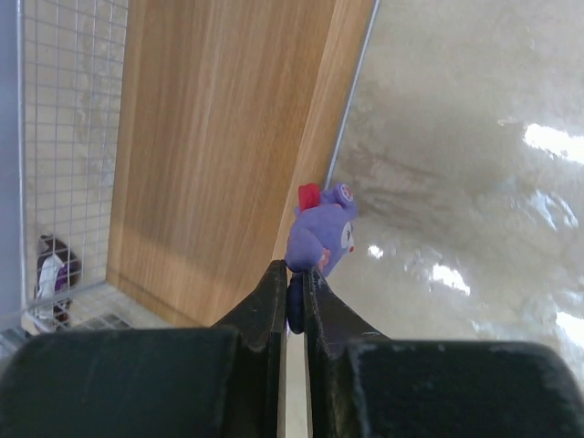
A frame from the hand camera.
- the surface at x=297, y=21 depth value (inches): 8.3
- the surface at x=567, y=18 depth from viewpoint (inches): 6.5
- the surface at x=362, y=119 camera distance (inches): 8.6
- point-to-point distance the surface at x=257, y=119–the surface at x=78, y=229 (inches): 10.0
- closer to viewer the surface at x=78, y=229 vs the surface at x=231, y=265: surface at x=231, y=265
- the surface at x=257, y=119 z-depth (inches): 9.3
